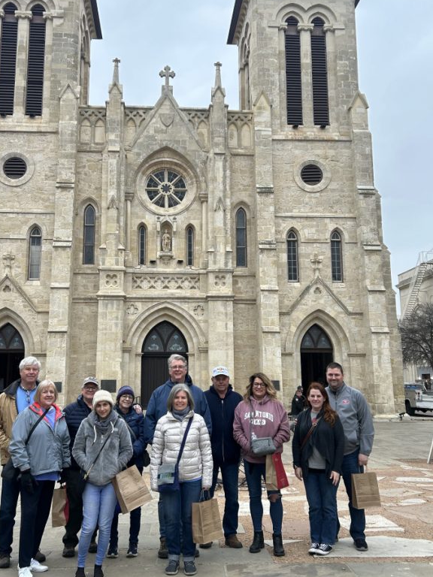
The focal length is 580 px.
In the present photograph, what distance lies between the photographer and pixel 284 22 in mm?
30547

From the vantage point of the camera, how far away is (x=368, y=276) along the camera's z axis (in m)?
27.1

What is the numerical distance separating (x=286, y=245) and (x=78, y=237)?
391 inches

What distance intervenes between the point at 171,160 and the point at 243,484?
67.1ft

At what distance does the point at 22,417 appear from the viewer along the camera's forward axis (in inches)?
228

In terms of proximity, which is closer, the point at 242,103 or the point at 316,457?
the point at 316,457

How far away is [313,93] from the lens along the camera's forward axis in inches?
1181

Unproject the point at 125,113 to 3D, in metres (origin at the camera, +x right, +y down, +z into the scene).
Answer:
(-4.51, -8.66, 28.27)

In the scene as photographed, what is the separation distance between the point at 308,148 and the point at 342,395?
2393 centimetres

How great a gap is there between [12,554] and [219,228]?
69.6ft

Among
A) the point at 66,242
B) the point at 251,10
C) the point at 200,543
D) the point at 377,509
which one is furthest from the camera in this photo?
the point at 251,10

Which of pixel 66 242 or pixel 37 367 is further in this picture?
pixel 66 242

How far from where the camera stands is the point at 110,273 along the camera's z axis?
25699 millimetres

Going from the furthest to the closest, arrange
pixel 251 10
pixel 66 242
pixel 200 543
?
pixel 251 10 → pixel 66 242 → pixel 200 543

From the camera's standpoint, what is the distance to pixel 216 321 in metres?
25.9

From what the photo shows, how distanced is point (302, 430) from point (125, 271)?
67.2ft

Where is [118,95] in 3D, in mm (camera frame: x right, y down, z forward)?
(-4721, -9278, 27528)

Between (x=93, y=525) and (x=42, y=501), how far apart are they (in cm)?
71

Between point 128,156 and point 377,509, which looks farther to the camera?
point 128,156

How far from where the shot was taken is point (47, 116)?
27.9 metres

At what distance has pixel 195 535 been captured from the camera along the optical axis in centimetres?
579

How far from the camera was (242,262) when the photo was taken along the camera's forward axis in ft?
91.5

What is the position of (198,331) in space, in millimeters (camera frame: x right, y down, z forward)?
(-841, 1956, 26261)
